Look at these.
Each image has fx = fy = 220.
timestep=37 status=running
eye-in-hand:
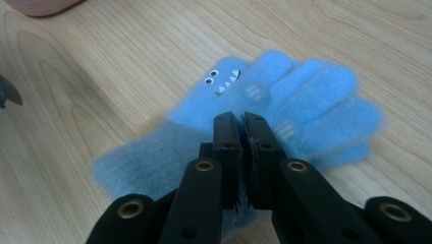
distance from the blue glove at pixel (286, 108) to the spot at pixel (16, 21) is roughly 21.7 cm
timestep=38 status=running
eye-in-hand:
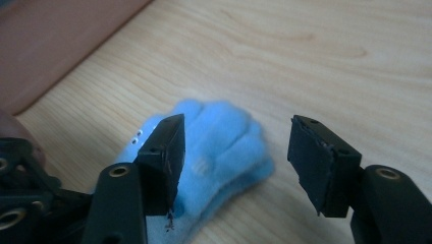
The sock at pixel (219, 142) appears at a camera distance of 13.8 cm.
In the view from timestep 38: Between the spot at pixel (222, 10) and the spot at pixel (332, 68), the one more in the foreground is the spot at pixel (332, 68).
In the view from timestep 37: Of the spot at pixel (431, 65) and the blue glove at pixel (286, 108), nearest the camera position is the blue glove at pixel (286, 108).
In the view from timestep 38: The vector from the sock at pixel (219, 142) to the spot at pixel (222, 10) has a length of 15.6 cm.
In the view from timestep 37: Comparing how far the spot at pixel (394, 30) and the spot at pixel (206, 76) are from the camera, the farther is the spot at pixel (394, 30).
